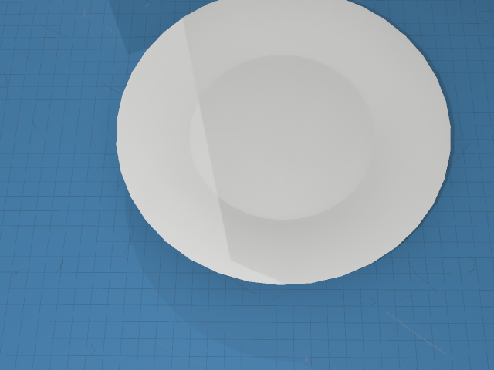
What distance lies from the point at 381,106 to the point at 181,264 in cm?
16.1

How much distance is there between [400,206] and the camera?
1.459 ft

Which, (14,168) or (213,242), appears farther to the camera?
(14,168)

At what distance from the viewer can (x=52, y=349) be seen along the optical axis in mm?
429

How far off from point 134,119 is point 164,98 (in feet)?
0.08

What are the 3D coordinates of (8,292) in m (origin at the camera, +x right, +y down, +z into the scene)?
(-0.140, 0.063, 0.443)

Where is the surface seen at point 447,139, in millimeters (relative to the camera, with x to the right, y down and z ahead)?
(122, -27, 458)

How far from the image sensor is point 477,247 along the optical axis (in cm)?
44.8

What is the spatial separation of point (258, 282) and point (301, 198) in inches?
2.50

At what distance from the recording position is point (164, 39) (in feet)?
1.61

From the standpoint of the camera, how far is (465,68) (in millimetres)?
497

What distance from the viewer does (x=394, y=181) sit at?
454mm

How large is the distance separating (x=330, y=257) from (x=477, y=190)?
0.344ft

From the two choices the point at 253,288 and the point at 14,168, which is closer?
the point at 253,288

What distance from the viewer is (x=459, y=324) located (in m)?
0.43

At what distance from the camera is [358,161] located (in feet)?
1.53

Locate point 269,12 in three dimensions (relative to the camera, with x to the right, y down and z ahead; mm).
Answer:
(15, -115, 503)

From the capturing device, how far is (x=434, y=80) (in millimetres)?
475

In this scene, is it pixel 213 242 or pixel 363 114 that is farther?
pixel 363 114

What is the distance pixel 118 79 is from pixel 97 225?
0.10 m

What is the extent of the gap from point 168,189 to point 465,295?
185 millimetres
